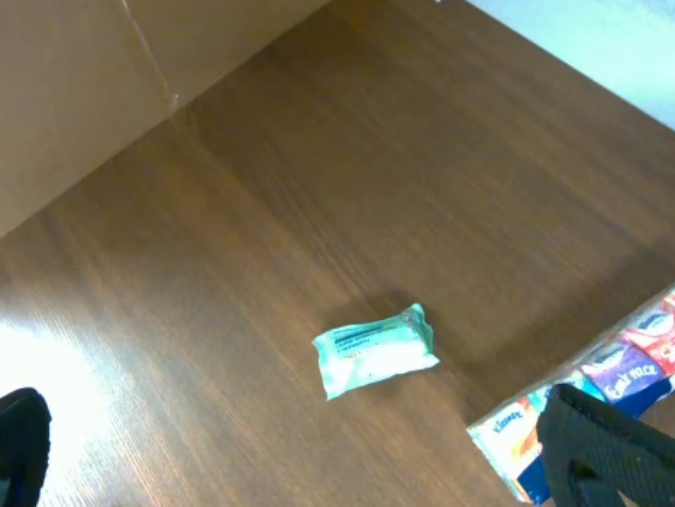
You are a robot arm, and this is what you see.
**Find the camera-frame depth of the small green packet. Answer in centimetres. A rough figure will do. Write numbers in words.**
Forty-five centimetres.

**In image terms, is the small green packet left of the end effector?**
No.

